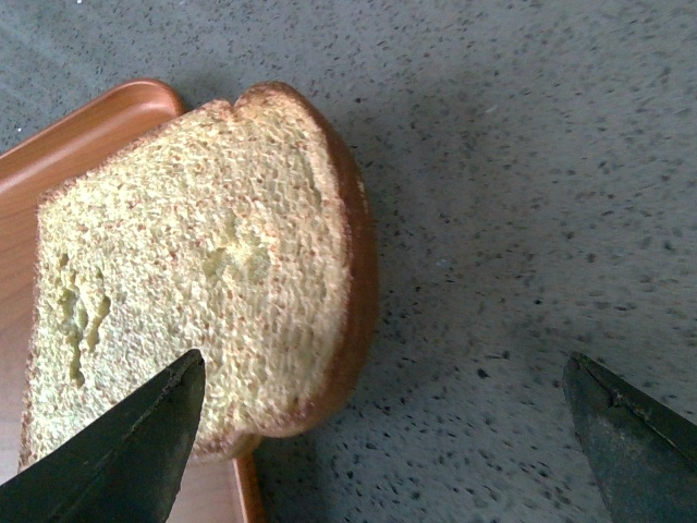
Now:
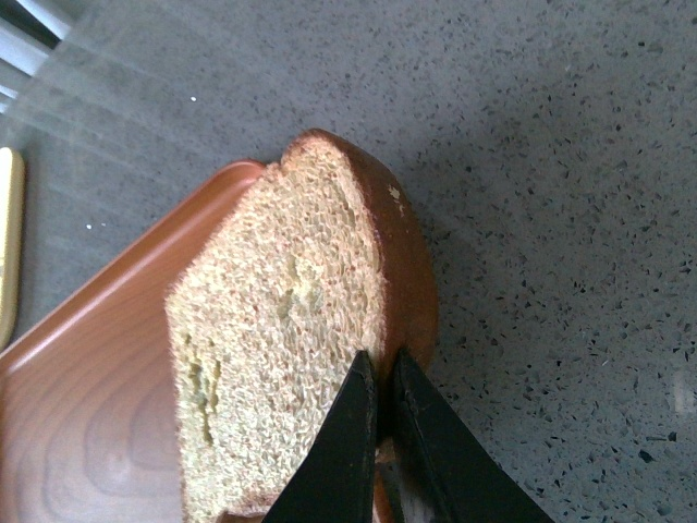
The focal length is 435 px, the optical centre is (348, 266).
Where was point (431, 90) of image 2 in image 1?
[333, 20]
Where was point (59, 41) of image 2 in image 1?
out of view
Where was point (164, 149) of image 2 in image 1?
[39, 54]
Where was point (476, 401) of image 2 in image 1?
hidden
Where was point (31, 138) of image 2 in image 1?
out of view
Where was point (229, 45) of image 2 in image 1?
out of view
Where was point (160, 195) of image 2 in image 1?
[28, 105]
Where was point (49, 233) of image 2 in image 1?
out of view
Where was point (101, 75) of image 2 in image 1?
out of view
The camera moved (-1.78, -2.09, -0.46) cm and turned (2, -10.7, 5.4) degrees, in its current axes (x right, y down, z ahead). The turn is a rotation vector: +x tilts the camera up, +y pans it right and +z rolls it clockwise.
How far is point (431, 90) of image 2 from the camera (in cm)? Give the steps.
Same point in image 1: (333, 20)
Lens distortion: small
With the camera's turn undone = (333, 20) rotated by (-2, 10.7, -5.4) degrees = (392, 37)
Disparity in y = 37 - 90 = -53 px
Pixels from centre = 37 - 266 = -229 px
Depth = (focal length * move down - pixels from centre * move ahead) / disparity = (435 * (-2.09) - (-229) * (-0.46)) / (-53) = (-909.15 - 105.34) / (-53) = -1014.49 / (-53) = 19.1 cm
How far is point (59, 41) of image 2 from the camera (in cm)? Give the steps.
Same point in image 1: out of view, so can't triangulate
Estimated depth ~ 45.5 cm
